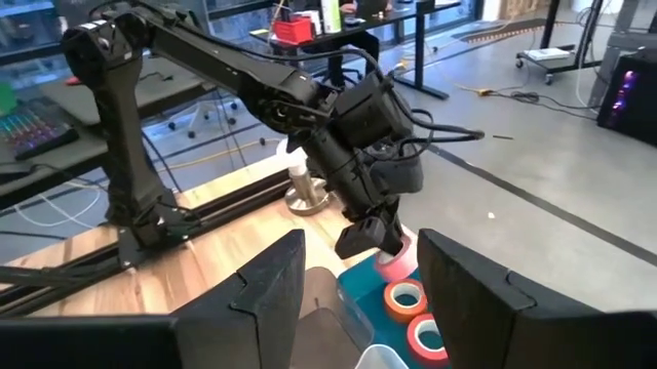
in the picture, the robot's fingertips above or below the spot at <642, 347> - Above
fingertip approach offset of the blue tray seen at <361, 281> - 12.5 in
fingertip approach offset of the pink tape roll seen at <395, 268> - 10.5 in
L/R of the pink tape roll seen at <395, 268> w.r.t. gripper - Right
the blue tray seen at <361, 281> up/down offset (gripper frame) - 10.0 in down
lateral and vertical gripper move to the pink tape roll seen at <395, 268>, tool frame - 2.7 in to the right, then 7.7 in down
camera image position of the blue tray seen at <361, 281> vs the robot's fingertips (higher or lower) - Lower
